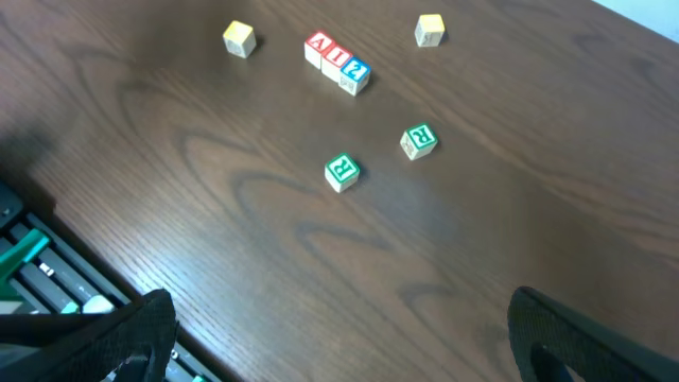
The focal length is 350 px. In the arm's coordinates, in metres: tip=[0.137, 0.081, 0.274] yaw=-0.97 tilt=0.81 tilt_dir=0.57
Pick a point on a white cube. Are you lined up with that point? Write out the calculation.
White cube: at (319, 42)
Going straight down, the gripper lands at: (326, 323)
Offset right in the picture: about -0.016 m
Offset up in the picture: about 0.342 m
Picture right, in the arm's axes = (cos(yaw), sin(yaw)) = (cos(-0.97), sin(-0.97)) = (0.565, -0.825)
Picture up, in the arm's axes = (-sin(yaw), cos(yaw)) = (0.825, 0.565)
Move = offset right * picture right + offset up * picture up = -0.016 * (0.565, -0.825) + 0.342 * (0.825, 0.565) = (0.273, 0.206) m
New position = tip + move = (0.137, 0.081) + (0.273, 0.206) = (0.410, 0.287) m
Length of the move = sqrt(0.273^2 + 0.206^2) = 0.342 m
Lined up (within 0.02 m)? 0.342 >= 0.02, so no
